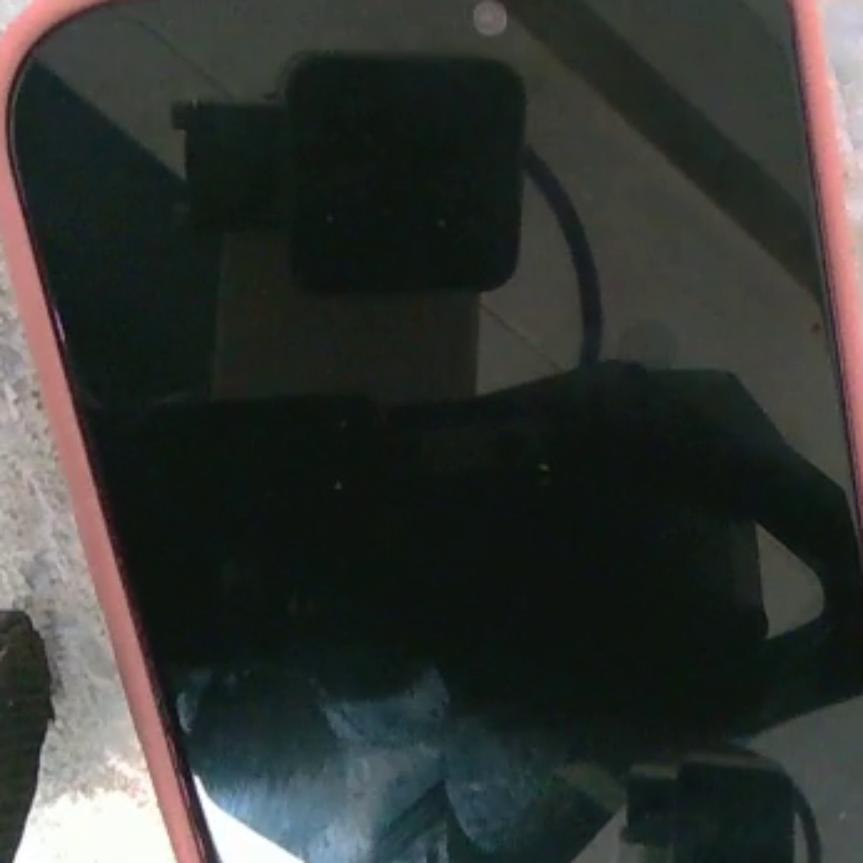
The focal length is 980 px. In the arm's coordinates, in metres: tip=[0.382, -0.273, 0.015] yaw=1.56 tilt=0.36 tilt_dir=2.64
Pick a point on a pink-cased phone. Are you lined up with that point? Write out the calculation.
Pink-cased phone: at (440, 347)
Spot straight below the gripper: (489, 640)
Offset right in the image ≈ -0.004 m
Offset up in the image ≈ 0.031 m
Image right, in the arm's axes = (cos(yaw), sin(yaw)) = (cos(1.56), sin(1.56)) = (0.011, 1.000)
Image up, in the arm's axes = (-sin(yaw), cos(yaw)) = (-1.000, 0.011)
Move = offset right × image right + offset up × image up = -0.004 × (0.011, 1.000) + 0.031 × (-1.000, 0.011) = (-0.031, -0.004) m
Target = tip + move = (0.382, -0.273) + (-0.031, -0.004) = (0.351, -0.277) m
Length of the move = √((-0.031)² + (-0.004)²) = 0.031 m
Lined up (within 0.02 m)? 0.031 ≥ 0.02, so no
